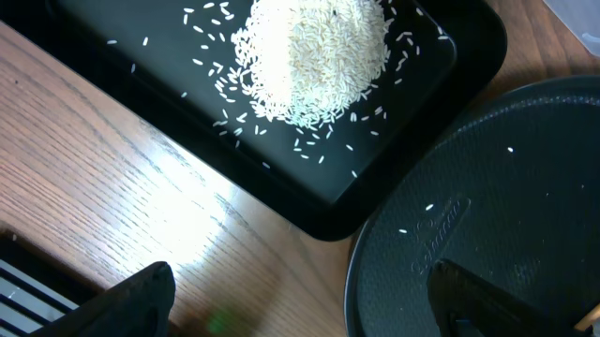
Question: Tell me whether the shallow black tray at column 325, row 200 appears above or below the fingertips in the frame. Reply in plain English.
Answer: In the frame, the shallow black tray at column 325, row 200 is above the fingertips.

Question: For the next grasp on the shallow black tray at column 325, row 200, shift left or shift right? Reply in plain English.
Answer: Aligning the TCP with the shallow black tray at column 325, row 200 requires a shift to the right.

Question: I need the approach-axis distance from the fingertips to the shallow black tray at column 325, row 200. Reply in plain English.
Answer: Looking down the gripper's axis, the fingertips are behind the shallow black tray at column 325, row 200 by 5.7in.

